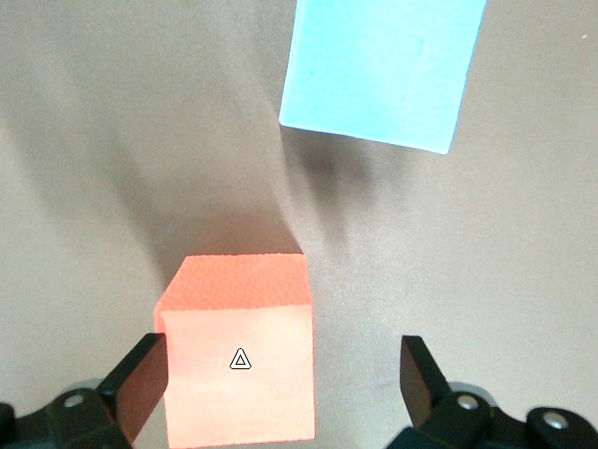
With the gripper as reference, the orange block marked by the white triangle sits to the left.
